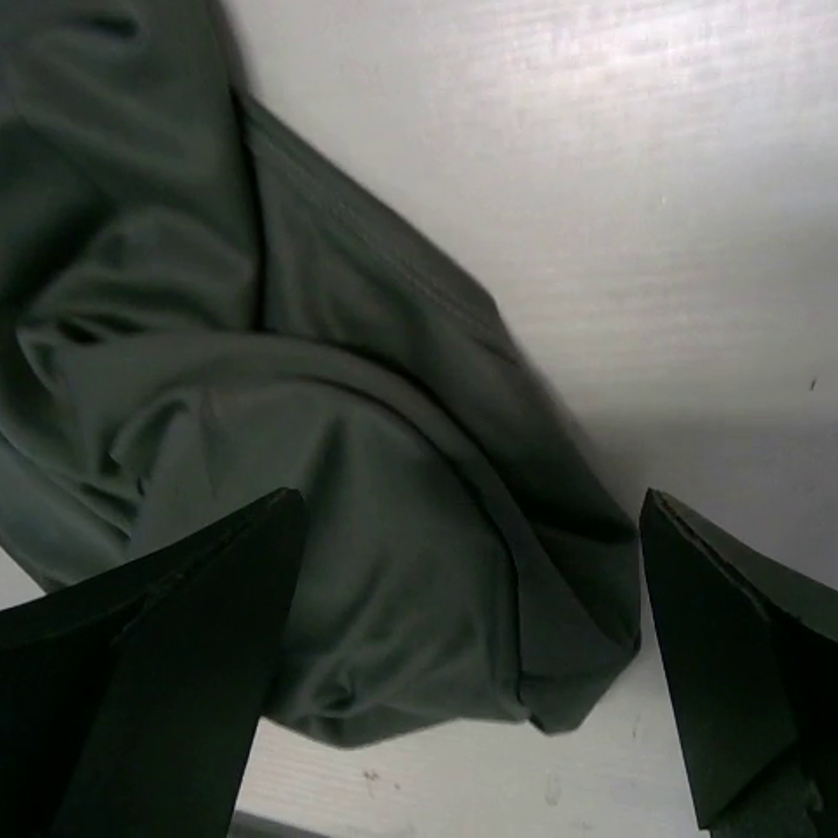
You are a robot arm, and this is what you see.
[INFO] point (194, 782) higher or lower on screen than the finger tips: lower
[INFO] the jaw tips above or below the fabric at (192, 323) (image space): below
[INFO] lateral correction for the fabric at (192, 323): left by 8.4 cm
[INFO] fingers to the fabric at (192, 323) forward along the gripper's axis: 6.7 cm
